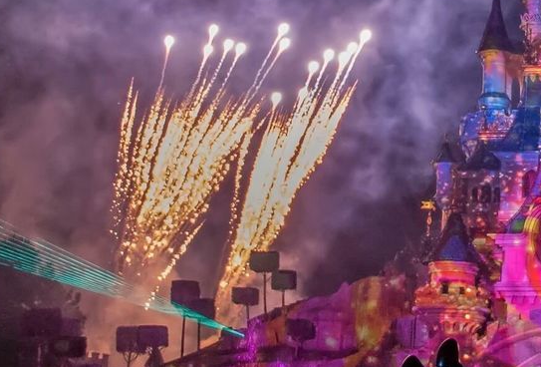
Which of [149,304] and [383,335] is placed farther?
[149,304]

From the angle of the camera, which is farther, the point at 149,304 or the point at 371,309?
the point at 149,304

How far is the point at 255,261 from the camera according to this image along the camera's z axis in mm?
68483

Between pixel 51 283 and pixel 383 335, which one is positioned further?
pixel 51 283

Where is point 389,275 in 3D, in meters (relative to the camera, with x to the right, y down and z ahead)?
(6.33, 4.93, 66.89)

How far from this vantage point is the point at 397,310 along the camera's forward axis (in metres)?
65.0

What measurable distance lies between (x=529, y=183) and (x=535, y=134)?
3.15 metres

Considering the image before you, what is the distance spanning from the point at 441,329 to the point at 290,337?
8105mm

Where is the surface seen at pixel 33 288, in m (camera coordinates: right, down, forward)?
(-14.13, 6.27, 73.49)

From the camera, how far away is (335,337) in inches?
2585

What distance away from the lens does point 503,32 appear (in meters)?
77.5

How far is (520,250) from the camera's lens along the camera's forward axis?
6272 cm

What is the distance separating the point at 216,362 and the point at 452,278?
40.9 feet

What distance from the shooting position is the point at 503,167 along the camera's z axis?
70.0 metres

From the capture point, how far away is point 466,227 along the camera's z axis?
66323 mm

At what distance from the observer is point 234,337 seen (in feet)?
241

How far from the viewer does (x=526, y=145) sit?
7027 centimetres

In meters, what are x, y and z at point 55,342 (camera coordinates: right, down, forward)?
(-11.40, 8.42, 65.47)

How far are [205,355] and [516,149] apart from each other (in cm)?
2125

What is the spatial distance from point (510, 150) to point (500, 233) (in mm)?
8314

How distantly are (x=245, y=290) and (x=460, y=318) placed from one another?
53.5 feet
